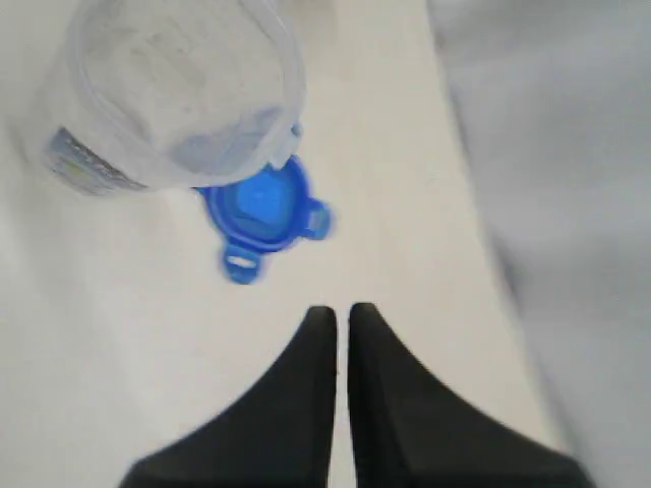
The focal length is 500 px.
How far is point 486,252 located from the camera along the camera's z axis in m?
0.542

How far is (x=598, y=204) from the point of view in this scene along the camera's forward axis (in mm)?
457

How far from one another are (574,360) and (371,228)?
0.910ft

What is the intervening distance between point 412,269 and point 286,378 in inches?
15.63

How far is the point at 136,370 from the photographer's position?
31.2 centimetres

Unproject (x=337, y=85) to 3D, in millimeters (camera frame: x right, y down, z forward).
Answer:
(11, -119, 431)

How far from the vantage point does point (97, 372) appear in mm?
298

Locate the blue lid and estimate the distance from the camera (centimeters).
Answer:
(262, 208), 37.6 centimeters

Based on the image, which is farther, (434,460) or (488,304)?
(488,304)

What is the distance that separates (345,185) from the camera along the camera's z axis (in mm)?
428

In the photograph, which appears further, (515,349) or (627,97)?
(515,349)

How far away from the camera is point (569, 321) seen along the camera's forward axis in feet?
1.713

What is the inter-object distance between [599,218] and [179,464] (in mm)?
487

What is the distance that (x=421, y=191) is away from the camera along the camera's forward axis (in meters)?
0.488

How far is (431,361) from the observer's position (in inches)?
18.32

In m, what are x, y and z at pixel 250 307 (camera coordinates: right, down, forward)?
(-0.053, 0.060, 0.363)

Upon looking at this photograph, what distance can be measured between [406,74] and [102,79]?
0.285 meters

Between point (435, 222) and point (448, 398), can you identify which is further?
point (435, 222)
